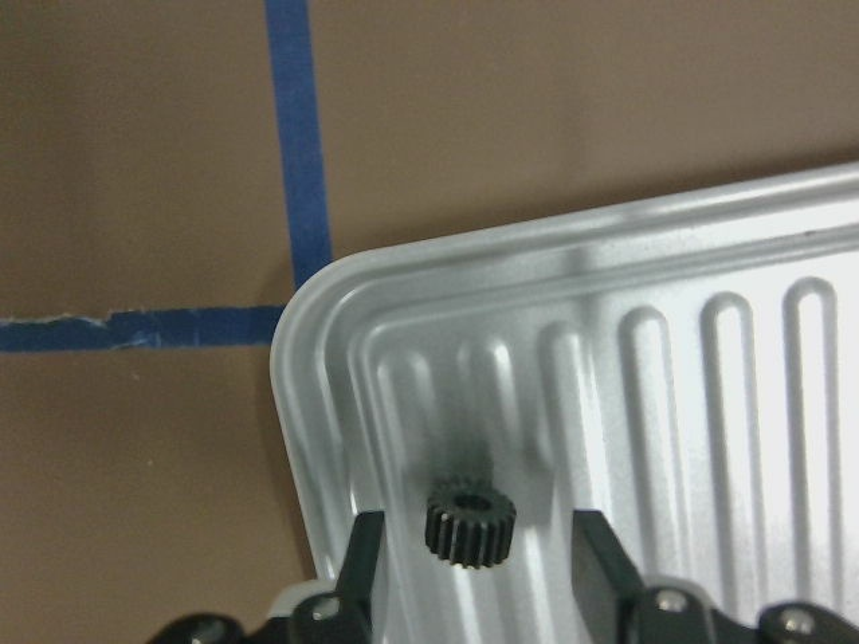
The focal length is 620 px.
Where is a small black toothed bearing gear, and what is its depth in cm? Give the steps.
Pixel: (470, 515)
Edges: (464, 566), (475, 481)
Size in the image = √((475 - 464)² + (566 - 481)²) = 86 px
Real size ≈ 2.2 cm
Distance from the camera = focal length · real size / size in the image = 620 · 2.2 / 86 = 15.9 cm
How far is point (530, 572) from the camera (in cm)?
16.9
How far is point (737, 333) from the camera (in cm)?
15.5
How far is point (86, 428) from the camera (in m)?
0.164
